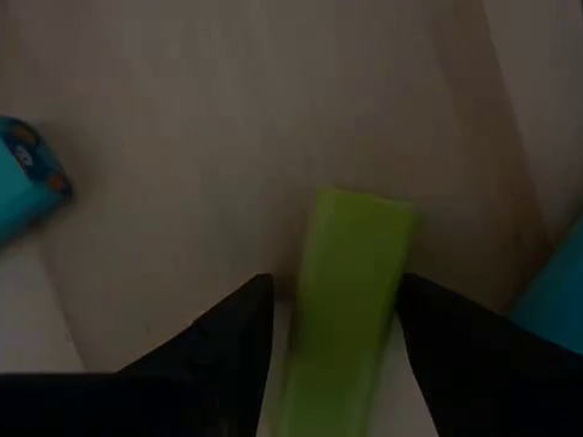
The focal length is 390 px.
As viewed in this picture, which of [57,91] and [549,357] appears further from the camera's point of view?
[57,91]

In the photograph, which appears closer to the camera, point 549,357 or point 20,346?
point 549,357

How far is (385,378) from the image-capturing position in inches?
4.18

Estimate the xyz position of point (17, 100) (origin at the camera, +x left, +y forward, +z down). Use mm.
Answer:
(73, 106, -32)

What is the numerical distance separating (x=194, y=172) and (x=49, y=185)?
0.037 meters

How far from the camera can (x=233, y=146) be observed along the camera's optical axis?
0.102 metres

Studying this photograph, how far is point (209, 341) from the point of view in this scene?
6.6 centimetres

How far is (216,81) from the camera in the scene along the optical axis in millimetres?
100

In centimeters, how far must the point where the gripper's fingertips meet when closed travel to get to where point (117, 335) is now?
6.3

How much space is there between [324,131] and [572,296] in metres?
0.071

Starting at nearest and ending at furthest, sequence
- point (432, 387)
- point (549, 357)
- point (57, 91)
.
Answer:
1. point (549, 357)
2. point (432, 387)
3. point (57, 91)

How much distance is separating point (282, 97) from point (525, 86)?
0.059m

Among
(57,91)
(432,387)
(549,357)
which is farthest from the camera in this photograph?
(57,91)

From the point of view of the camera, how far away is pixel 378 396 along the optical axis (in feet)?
0.350

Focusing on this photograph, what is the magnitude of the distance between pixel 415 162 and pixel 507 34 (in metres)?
0.037

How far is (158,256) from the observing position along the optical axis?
0.107m

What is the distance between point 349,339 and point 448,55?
2.91 inches

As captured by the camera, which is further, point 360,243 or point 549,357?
point 360,243

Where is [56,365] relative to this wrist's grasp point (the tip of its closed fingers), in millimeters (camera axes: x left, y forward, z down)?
(81, 5, 23)

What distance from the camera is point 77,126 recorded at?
105 mm

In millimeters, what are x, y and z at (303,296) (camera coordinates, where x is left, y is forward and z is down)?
(-3, 99, 20)

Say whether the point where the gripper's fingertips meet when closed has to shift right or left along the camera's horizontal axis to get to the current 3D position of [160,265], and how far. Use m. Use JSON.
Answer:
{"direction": "left", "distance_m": 0.048}

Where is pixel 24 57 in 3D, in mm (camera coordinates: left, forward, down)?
(70, 104, -42)

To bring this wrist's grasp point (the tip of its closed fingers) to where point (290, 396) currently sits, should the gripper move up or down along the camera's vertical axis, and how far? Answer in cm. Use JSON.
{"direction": "down", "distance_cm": 2.6}

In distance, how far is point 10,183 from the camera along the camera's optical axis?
9.8 cm

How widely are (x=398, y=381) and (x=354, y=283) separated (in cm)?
3.3

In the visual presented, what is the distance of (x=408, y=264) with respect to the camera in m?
0.102
